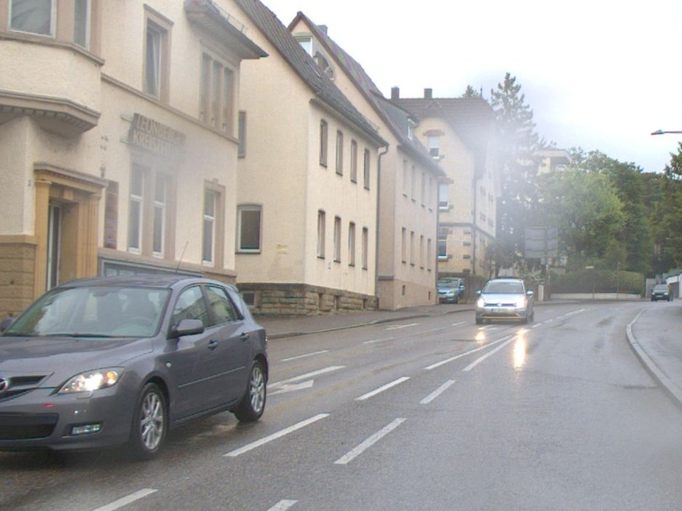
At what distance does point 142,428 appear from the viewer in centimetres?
919

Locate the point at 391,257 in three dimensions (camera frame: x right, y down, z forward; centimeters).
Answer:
(229, 9, 5234)

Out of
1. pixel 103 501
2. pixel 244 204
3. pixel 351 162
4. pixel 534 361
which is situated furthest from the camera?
pixel 351 162

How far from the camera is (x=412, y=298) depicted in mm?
55369

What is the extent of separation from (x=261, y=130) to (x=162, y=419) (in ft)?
101

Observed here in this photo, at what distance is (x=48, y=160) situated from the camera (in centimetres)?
2291

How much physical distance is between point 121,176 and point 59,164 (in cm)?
264

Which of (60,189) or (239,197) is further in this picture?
(239,197)

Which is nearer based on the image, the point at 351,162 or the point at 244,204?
the point at 244,204

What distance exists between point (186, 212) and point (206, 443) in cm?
1931

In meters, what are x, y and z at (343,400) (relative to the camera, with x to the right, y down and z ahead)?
(0.03, 1.65, 13.98)

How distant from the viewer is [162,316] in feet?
36.8

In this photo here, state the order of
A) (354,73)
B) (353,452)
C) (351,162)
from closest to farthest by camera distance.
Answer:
1. (353,452)
2. (351,162)
3. (354,73)

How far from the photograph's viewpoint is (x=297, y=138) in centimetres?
3960

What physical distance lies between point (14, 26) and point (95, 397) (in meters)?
14.8

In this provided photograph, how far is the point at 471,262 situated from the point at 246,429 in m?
63.7

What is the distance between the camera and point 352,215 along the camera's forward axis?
147 feet

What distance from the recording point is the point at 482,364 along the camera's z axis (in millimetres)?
19328

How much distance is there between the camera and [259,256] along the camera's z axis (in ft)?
130

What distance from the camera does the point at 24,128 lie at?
22.4 metres

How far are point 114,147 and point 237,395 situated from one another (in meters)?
14.9

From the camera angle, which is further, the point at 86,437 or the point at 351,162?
the point at 351,162

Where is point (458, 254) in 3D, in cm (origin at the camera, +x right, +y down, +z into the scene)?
(744, -4, 7403)
